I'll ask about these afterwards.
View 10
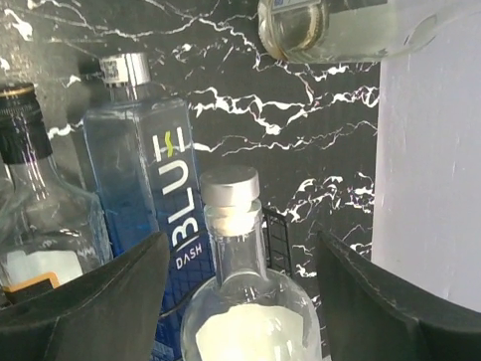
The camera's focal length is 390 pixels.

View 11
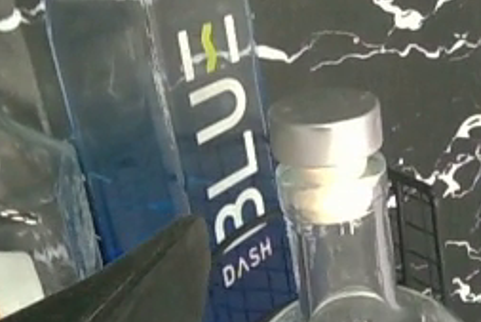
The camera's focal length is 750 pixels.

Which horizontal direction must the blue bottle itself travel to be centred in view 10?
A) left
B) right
B

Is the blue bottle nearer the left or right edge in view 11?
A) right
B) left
B

